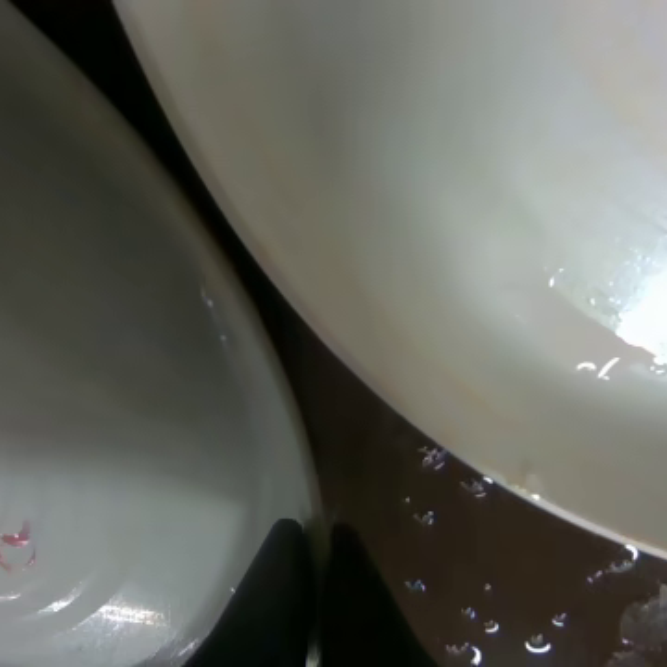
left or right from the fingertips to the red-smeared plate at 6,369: Left
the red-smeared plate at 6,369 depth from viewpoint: 0.11m
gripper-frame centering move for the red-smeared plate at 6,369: Left: 0.05m, up: 0.02m
